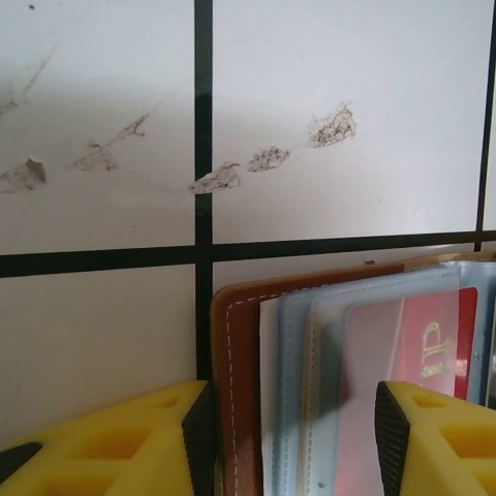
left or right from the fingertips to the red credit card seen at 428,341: Right.
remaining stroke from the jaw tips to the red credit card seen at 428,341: 2.2 cm.
